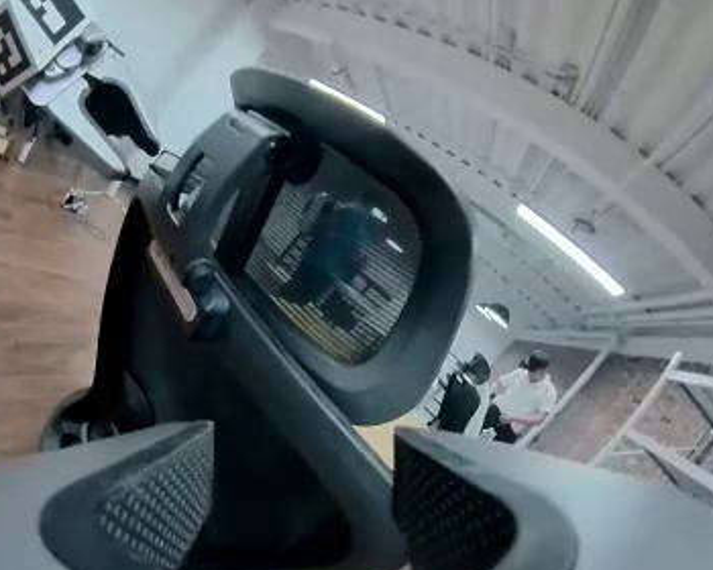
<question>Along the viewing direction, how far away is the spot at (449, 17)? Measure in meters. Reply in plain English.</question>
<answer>The camera sees the spot at (449, 17) at a depth of 2.028 m.</answer>
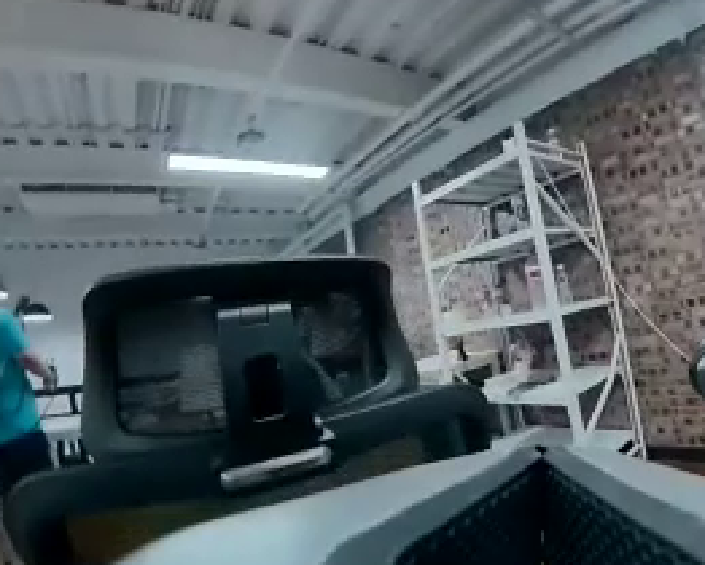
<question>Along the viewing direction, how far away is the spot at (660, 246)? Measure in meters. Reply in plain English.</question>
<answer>The camera sees the spot at (660, 246) at a depth of 1.832 m.</answer>
